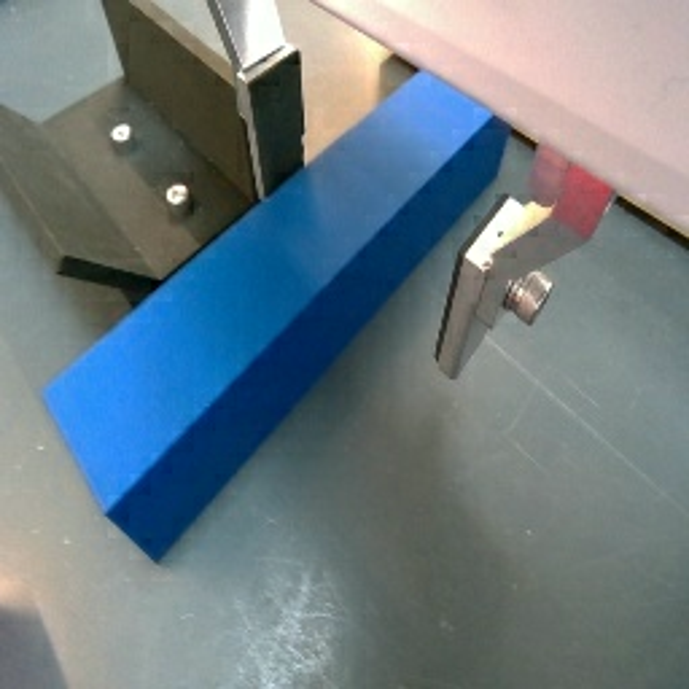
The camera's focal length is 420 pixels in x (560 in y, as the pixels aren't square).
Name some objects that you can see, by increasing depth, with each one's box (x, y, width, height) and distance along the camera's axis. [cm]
1. blue rectangular block: [46, 73, 460, 487], 11.4 cm
2. black metal bracket: [0, 0, 304, 296], 20.2 cm

